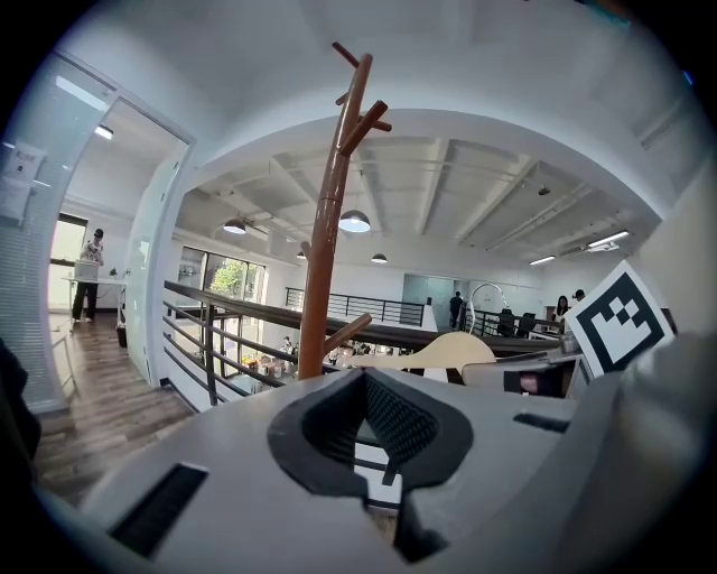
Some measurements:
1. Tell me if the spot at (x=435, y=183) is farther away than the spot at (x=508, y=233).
no
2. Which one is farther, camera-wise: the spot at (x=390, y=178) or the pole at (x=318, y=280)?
the spot at (x=390, y=178)
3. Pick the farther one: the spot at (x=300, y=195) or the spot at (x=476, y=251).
the spot at (x=476, y=251)
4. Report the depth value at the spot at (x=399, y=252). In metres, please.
~6.09 metres
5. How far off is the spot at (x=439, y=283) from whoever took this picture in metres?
~6.01 metres
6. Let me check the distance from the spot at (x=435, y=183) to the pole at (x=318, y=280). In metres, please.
~4.06 metres
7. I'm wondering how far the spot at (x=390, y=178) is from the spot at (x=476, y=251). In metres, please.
~4.33 metres
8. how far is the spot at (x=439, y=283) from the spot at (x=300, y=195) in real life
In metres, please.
~5.46 metres
